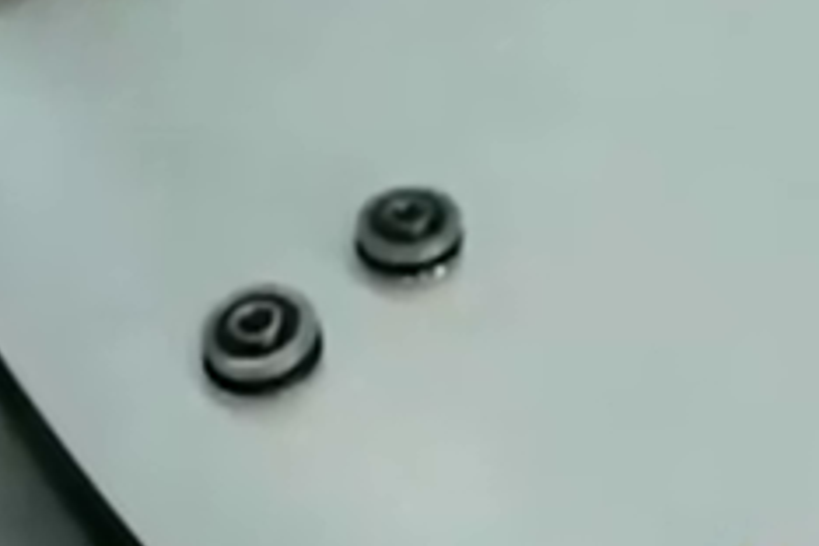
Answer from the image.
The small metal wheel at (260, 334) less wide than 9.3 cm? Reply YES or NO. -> YES
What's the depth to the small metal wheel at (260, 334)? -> about 25.3 cm
